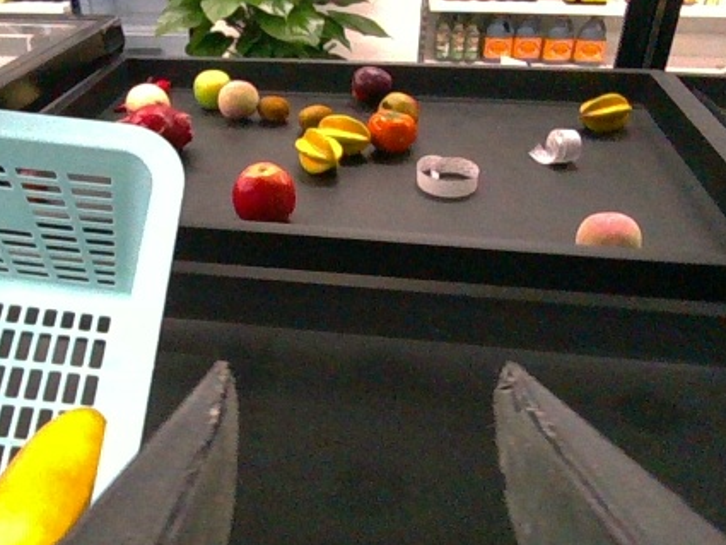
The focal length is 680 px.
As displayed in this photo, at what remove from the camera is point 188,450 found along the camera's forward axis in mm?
79

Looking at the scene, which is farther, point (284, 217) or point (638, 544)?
point (284, 217)

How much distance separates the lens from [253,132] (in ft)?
4.337

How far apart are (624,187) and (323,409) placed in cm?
72.7

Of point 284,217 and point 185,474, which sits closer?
point 185,474

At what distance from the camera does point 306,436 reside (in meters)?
0.685

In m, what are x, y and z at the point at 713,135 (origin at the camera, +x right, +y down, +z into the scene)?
(0.593, -0.235, 1.201)

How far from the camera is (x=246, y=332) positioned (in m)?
0.810

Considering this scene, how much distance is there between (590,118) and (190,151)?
774 millimetres

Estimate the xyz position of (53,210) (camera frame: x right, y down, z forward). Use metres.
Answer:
(-0.194, -0.038, 0.408)

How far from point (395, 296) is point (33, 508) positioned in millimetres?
470

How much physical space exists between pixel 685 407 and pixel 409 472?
1.020ft

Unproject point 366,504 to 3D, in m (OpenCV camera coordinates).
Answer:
(0.002, 0.208, 0.627)

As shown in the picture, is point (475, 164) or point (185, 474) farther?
point (475, 164)

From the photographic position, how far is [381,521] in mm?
614

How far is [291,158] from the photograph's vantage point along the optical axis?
4.028ft

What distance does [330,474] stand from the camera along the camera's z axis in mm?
651

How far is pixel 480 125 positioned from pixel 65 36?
2.914 ft

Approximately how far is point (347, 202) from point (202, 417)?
3.363ft

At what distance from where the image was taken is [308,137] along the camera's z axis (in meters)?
1.171

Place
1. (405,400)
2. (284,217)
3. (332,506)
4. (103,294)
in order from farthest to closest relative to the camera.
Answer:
(284,217)
(405,400)
(332,506)
(103,294)

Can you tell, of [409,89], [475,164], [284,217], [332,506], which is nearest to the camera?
[332,506]

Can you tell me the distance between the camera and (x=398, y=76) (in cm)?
149.0
